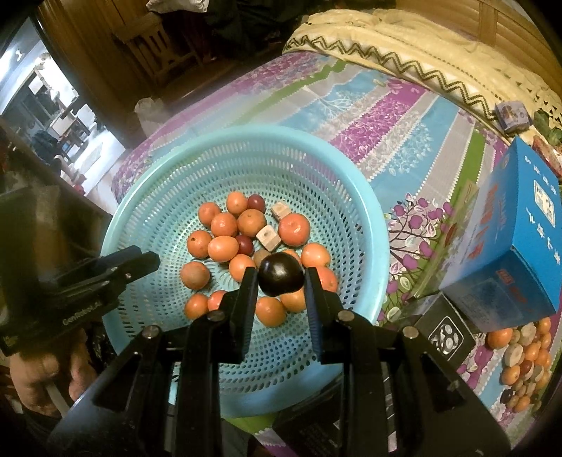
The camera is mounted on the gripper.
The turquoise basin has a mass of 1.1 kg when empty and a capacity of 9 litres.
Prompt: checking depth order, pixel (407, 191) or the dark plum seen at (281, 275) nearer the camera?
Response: the dark plum seen at (281, 275)

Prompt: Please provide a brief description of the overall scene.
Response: A black gripper holds a dark, glossy round object above a pale turquoise basin containing orange and brownish rounded items and a few pale cubes. The basin rests on a striped, floral-patterned fabric. A blue box and further small rounded items are visible on the right, with a cream-yellow textile behind.

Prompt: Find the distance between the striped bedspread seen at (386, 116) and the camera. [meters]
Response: roughly 0.395 m

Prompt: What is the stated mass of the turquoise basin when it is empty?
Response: 1.1 kg

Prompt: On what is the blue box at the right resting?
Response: The striped, floral-patterned fabric

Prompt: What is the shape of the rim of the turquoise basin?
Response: Round

